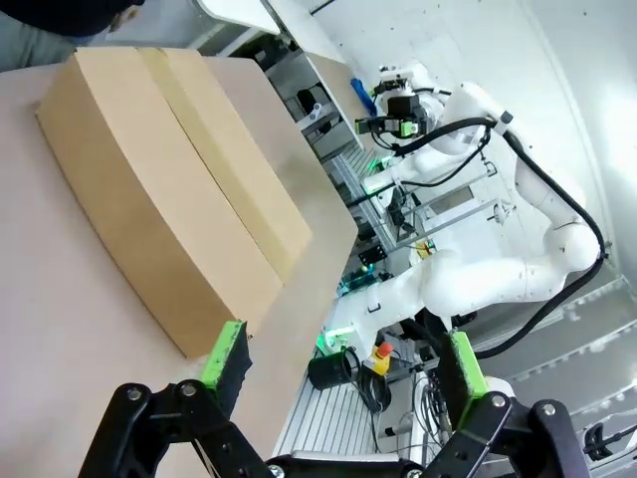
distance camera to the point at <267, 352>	1.7 feet
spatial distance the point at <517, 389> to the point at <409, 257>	5.5 feet
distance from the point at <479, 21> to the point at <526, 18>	1.5 feet
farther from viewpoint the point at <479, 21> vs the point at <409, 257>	the point at <479, 21>
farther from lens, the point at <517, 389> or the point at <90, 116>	the point at <517, 389>
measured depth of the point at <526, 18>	7.7 feet
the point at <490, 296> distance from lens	2.3 feet
